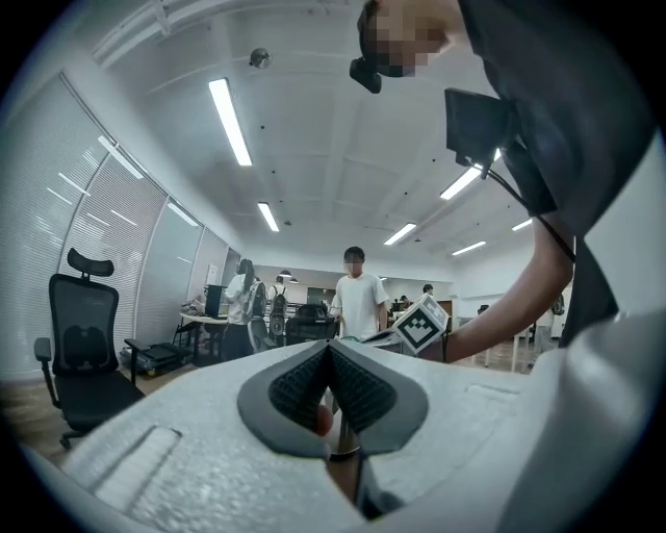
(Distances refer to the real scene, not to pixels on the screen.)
d(the point at (214, 221), the point at (445, 297)): 8.16 m
farther of the point at (377, 218) and the point at (452, 205): the point at (377, 218)
the point at (463, 321) depth: 4.54 m
distance from camera to the point at (273, 202): 4.08 m
